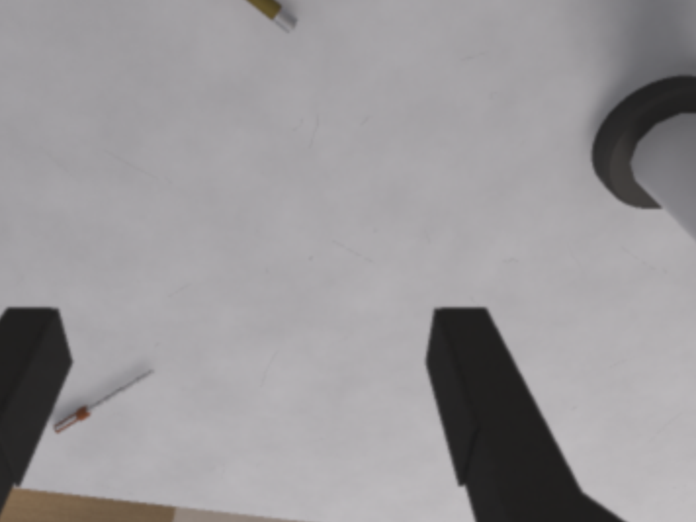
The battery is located 26.5 centimetres from the end effector's fingertips.
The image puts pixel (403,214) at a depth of 42.5 centimetres.
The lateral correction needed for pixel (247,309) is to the left.
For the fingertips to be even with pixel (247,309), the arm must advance 28.3 centimetres.
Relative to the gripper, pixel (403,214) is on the right.
